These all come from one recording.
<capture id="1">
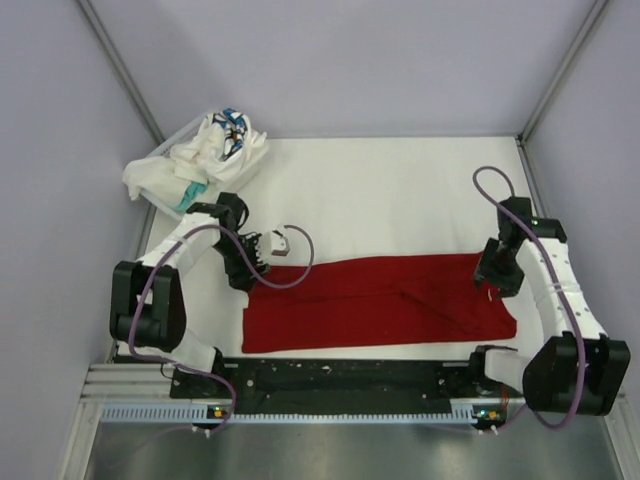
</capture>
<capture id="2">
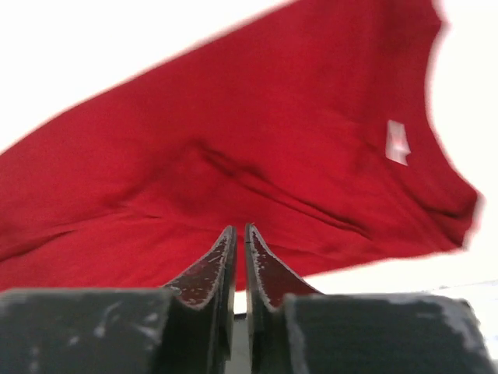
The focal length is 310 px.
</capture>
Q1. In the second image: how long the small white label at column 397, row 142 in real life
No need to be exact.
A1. 0.03 meters

